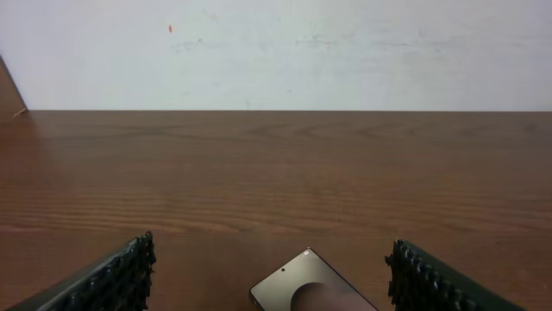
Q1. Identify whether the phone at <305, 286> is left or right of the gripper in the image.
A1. right

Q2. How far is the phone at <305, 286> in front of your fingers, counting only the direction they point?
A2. approx. 10.5 cm

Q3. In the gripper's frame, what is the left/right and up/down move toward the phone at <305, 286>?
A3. right 2.6 cm; down 14.6 cm

